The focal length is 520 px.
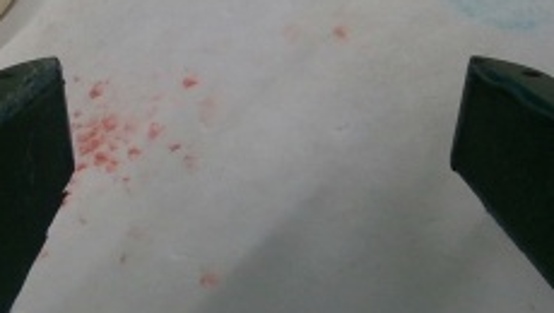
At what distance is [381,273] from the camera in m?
0.117

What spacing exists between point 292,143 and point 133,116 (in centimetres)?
5.0

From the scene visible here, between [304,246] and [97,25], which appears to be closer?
[304,246]

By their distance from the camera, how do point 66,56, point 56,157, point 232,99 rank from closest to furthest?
point 56,157, point 232,99, point 66,56

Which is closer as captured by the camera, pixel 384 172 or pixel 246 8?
pixel 384 172

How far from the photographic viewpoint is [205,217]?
0.133 m

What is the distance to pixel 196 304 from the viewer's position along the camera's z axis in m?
0.125

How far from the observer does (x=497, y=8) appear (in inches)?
5.39

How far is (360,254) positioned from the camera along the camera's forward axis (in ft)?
0.395

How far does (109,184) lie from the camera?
14.5cm

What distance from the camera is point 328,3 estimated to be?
0.498 feet

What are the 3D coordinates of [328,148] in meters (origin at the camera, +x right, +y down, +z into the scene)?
(0.013, -0.002, 0.133)

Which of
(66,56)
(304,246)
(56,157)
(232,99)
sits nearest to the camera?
(56,157)

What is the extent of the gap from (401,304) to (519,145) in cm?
4.5

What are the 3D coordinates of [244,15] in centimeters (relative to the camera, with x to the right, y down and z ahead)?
(-1.0, -4.3, 15.8)

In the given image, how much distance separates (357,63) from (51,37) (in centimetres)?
11.0

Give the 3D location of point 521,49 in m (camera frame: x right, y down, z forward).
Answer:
(0.059, -0.026, 0.131)

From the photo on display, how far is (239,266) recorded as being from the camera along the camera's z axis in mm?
126

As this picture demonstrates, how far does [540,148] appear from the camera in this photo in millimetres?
81

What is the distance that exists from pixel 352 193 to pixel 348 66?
0.036 meters

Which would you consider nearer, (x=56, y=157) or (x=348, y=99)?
(x=56, y=157)
